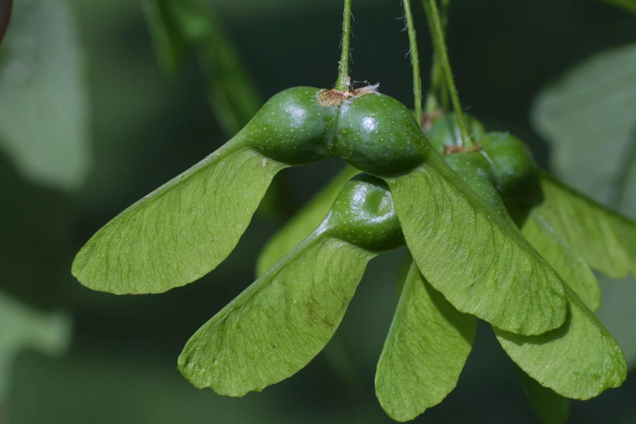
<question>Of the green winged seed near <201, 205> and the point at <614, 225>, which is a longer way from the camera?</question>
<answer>point at <614, 225></answer>
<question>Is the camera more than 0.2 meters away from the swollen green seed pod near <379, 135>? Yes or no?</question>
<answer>no</answer>
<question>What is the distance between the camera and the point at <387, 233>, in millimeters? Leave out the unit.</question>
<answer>103</answer>
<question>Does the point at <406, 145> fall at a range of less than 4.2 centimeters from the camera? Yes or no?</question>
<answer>no</answer>
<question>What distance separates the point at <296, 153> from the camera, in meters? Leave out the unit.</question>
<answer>0.101</answer>
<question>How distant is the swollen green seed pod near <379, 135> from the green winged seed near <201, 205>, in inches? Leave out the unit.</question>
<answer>0.8</answer>
